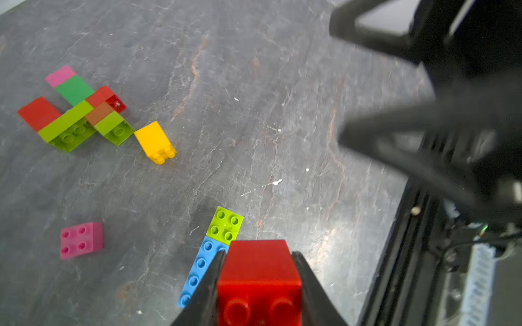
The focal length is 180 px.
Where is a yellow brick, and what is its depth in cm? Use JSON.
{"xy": [153, 139], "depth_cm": 24.5}
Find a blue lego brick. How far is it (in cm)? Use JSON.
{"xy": [211, 246], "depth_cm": 19.5}
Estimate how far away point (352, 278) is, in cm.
26.2
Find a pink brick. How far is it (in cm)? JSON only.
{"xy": [82, 238], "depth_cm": 21.3}
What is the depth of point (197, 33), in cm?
34.8
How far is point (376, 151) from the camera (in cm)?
8.4
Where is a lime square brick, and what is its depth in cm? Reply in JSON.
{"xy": [225, 224], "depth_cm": 20.3}
